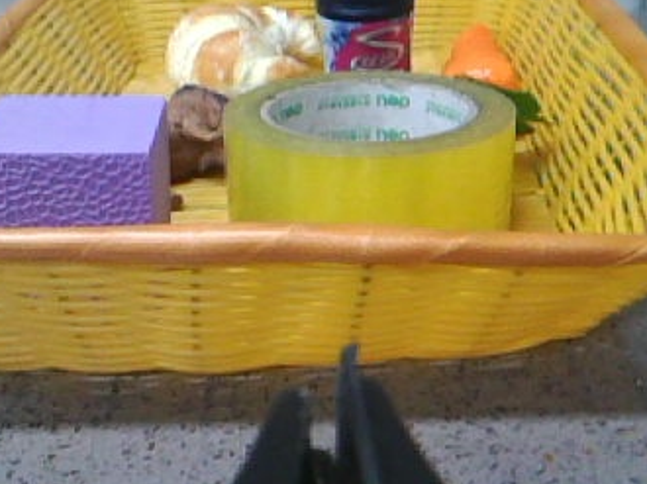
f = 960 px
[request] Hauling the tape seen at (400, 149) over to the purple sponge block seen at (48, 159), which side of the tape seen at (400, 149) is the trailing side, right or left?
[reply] Right.
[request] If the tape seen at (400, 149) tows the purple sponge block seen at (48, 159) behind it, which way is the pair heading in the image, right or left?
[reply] Right.
